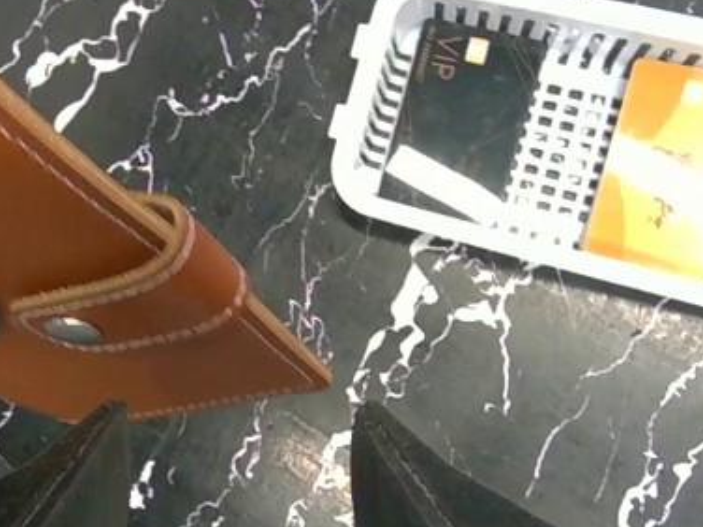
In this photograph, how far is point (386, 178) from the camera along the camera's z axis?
0.379 meters

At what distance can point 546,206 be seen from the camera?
386 mm

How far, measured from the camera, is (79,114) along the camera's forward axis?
0.404 metres

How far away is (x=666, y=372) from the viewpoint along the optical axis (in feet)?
1.238

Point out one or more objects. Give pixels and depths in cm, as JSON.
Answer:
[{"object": "white basket", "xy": [371, 99], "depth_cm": 35.5}]

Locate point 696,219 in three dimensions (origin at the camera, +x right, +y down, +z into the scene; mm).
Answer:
(144, -18, 363)

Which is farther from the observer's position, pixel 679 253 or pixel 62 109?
pixel 62 109

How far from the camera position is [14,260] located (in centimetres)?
12.3

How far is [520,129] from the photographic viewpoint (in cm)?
37.6

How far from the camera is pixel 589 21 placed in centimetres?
34.8

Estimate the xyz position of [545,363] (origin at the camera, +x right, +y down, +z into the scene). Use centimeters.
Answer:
(8.7, 4.6, 38.1)

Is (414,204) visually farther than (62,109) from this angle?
No

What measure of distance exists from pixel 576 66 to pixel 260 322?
282 millimetres

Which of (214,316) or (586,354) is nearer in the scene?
(214,316)

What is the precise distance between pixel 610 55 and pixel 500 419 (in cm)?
16.9

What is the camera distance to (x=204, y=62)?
1.312 feet

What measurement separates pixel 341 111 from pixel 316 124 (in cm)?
4.4
